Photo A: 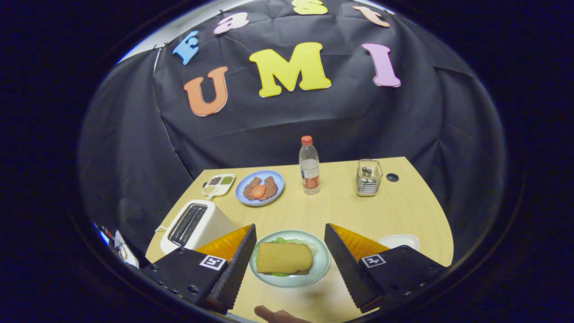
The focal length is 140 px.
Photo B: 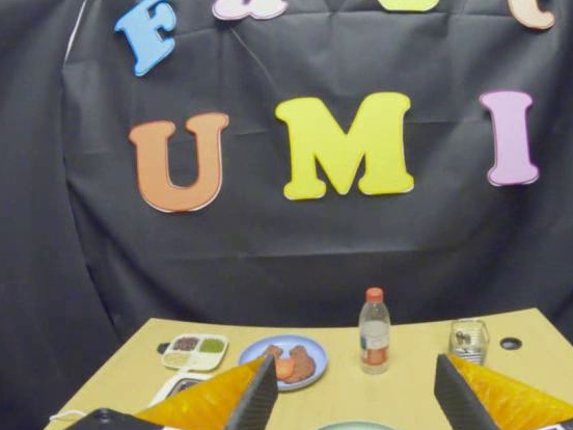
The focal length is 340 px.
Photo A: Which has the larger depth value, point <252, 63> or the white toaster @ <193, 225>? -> Point <252, 63>.
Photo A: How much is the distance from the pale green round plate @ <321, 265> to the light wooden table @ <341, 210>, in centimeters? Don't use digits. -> Twenty-one centimetres.
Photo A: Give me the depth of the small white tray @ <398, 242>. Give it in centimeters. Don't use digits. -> Twenty-four centimetres.
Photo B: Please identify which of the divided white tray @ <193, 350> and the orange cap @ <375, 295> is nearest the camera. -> The orange cap.
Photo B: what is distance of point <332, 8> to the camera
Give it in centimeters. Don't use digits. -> Seventy-eight centimetres.
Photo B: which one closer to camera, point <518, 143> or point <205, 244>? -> Point <518, 143>.
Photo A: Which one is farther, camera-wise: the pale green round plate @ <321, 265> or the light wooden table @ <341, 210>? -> The light wooden table.
